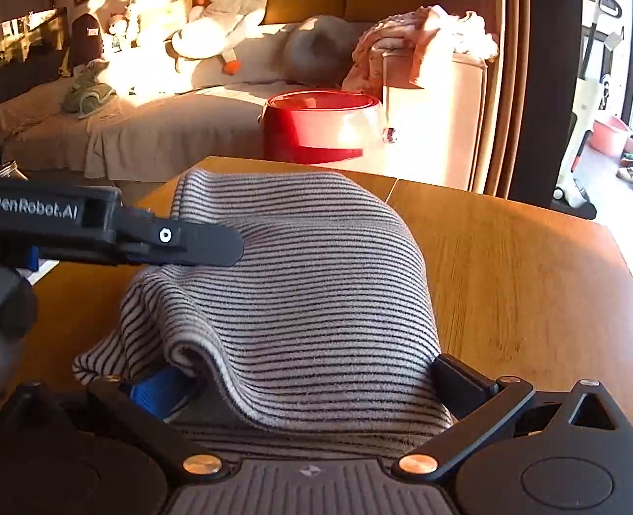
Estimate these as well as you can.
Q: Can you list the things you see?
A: I see a striped cloth item, a table, a shiny red container, a sofa with cushions and soft toys, a curtain, a pink tub on the floor, and parts of robot grippers.
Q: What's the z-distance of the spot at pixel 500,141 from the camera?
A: 35.7 inches
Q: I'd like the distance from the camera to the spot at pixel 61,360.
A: 7.8 inches
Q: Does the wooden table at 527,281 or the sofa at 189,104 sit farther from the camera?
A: the sofa
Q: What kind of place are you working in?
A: I seem to be in a sunlit living room in a home.
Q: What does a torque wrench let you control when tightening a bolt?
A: How much turning force is applied
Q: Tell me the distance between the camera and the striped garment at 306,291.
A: 6.5 inches
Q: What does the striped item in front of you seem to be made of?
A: It seems to be made of soft knitted fabric.
